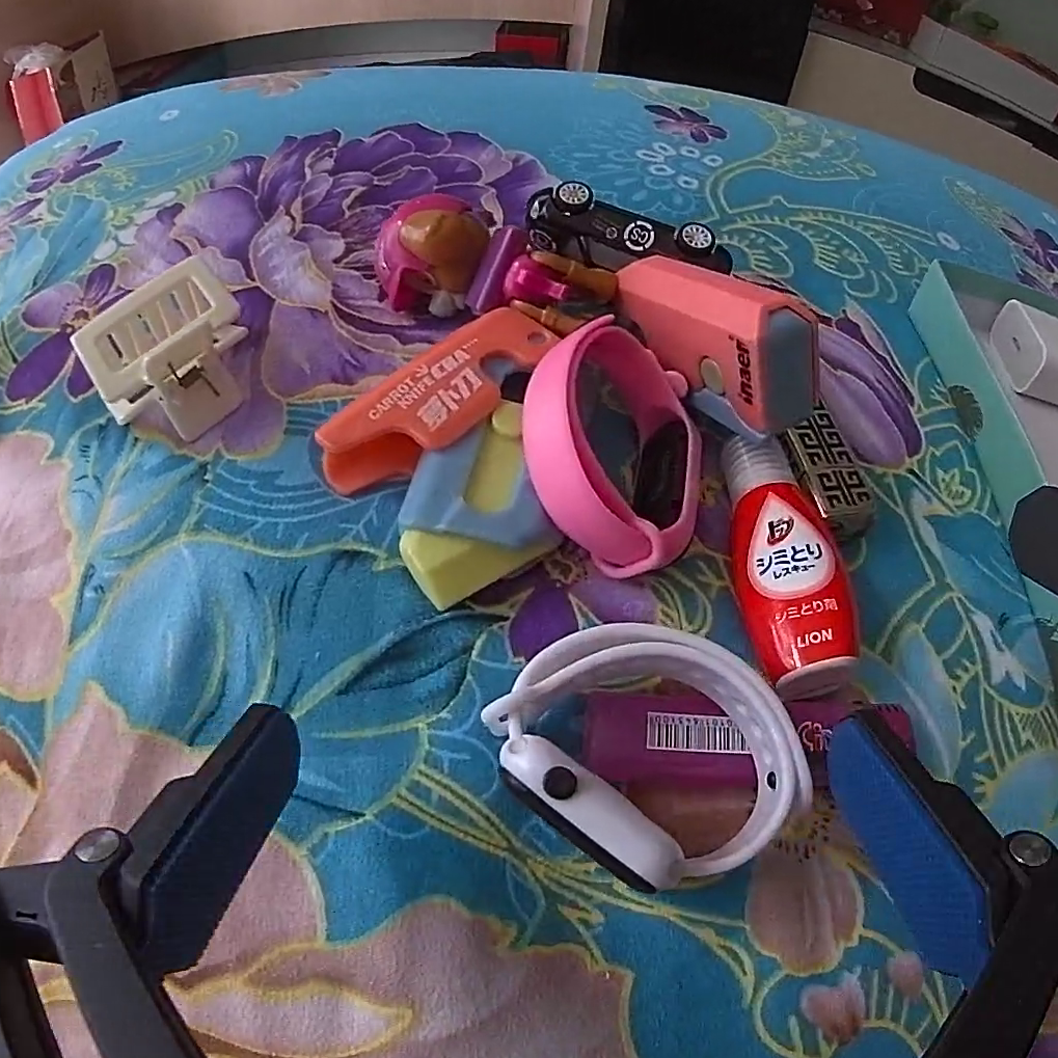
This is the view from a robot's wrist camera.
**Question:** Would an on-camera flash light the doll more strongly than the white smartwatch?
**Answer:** no

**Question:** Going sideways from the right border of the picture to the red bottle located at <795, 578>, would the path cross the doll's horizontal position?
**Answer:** no

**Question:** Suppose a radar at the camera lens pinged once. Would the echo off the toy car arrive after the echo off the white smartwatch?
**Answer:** yes

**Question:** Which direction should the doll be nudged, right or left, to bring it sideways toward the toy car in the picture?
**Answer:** right

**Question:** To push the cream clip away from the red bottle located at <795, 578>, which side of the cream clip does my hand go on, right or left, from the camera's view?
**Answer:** right

